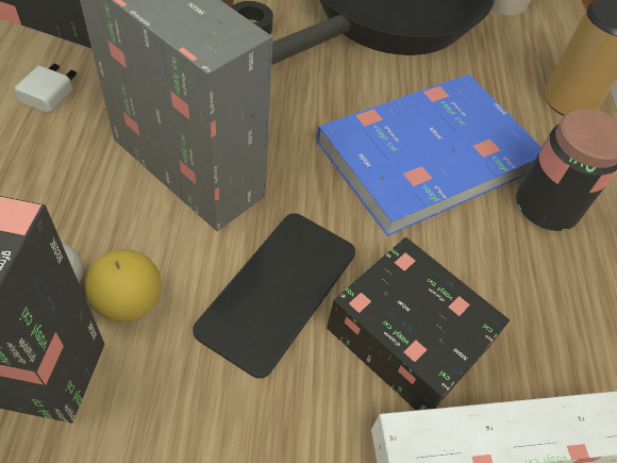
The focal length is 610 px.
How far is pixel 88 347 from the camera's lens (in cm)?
47.4

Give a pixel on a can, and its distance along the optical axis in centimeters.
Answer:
(596, 54), 65.0 centimeters

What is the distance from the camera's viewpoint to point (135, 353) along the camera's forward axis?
1.667ft

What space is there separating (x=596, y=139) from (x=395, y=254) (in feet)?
0.683

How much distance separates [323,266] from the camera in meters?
0.564

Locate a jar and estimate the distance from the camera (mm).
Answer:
[572,168], 548 mm

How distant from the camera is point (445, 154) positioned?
2.090 feet

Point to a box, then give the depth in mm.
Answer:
[505,440], 453 mm

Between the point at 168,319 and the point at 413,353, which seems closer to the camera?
the point at 413,353

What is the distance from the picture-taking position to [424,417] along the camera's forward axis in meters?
0.457

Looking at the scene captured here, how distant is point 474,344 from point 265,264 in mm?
196

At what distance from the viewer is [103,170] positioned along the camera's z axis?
0.617 meters

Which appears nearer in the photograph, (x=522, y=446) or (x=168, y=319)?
(x=522, y=446)

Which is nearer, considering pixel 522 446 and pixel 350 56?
pixel 522 446

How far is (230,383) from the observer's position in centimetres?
50.0

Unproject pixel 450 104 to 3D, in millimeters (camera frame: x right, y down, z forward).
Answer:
(158, -141, 682)

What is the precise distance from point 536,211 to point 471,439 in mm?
255

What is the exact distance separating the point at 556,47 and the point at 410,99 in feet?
0.855

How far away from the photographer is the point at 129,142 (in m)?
0.613

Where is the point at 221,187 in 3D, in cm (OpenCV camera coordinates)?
(-7.6, -3.8, 54.1)
